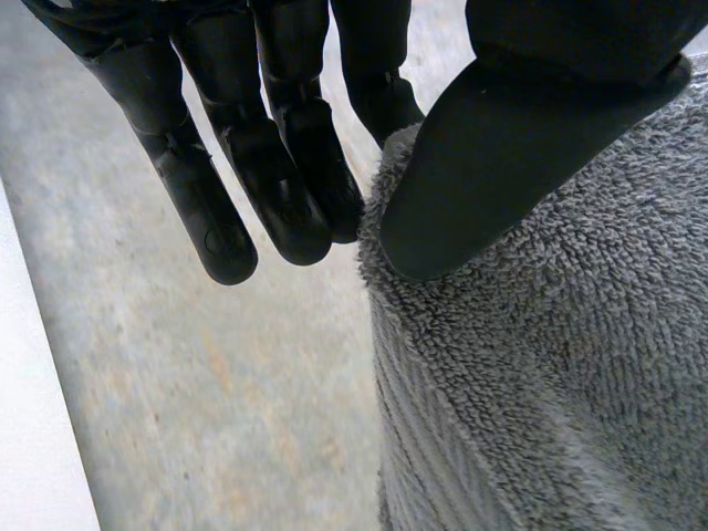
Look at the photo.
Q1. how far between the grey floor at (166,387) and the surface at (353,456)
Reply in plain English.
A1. Straight-line distance, the grey floor at (166,387) to the surface at (353,456): 29.7 cm.

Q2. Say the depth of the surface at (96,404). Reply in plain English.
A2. Seen from the camera, the surface at (96,404) lies at a depth of 64.4 cm.

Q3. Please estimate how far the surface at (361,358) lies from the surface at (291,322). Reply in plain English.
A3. Straight-line distance, the surface at (361,358) to the surface at (291,322): 12.2 cm.

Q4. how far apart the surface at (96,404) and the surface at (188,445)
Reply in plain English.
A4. In the real scene, the surface at (96,404) and the surface at (188,445) are separated by 15.7 cm, point to point.

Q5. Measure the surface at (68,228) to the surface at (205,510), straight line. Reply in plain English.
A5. The distance from the surface at (68,228) to the surface at (205,510) is 51.2 cm.

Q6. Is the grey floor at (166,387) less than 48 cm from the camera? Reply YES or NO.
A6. NO

